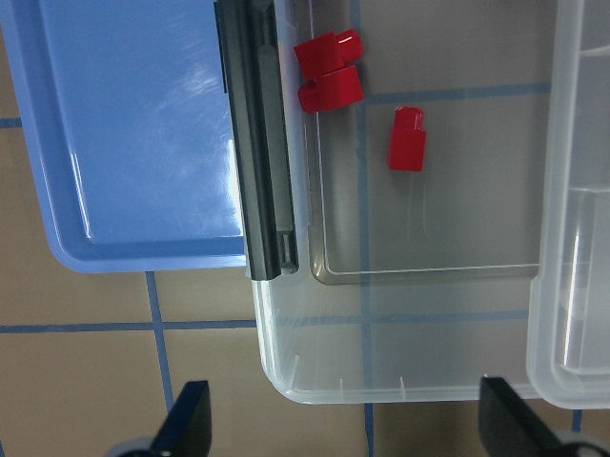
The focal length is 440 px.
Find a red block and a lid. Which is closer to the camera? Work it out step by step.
Red block: at (407, 142), depth ≈ 40.1 cm
Lid: at (124, 100), depth ≈ 44.4 cm
Depths: 40.1 < 44.4
Closer to the camera: red block
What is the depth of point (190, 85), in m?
0.437
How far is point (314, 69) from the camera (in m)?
0.391
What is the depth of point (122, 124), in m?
0.451
